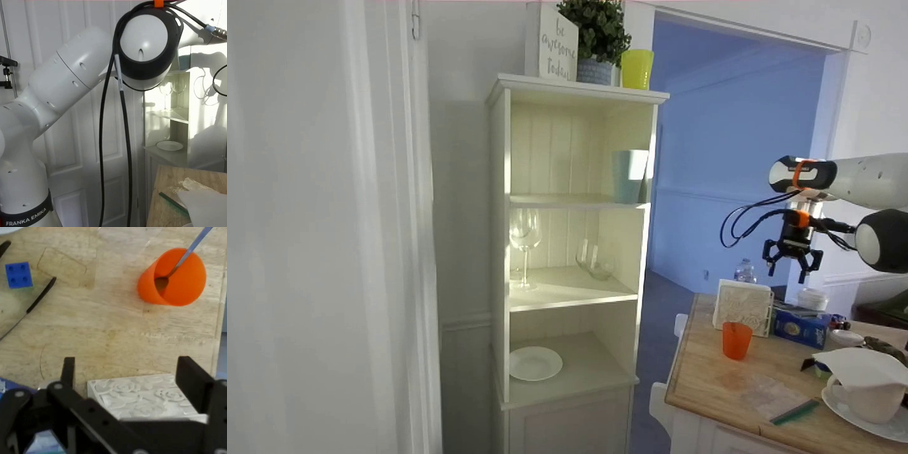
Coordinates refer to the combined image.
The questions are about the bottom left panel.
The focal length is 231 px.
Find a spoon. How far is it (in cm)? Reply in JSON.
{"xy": [191, 251], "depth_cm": 29.5}
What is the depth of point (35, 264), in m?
0.356
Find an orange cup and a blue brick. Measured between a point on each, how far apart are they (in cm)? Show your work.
Orange cup: pixel (187, 287), depth ≈ 33.6 cm
Blue brick: pixel (19, 274), depth ≈ 31.5 cm
Offset across the image ≈ 23.9 cm
Depth offset = 33.6 - 31.5 = 2.1 cm
Straight-line distance = √(offset across the image² + depth offset²) = √(23.9² + 2.1²) = 24.0 cm
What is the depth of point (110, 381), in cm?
37.1
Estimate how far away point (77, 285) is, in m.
0.367
